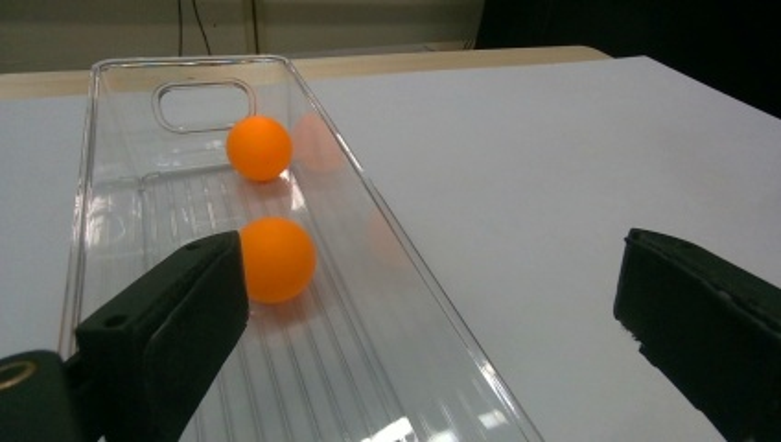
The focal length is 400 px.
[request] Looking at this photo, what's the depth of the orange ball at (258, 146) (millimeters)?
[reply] 238 millimeters
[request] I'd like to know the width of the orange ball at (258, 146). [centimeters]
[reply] 3.8 centimeters
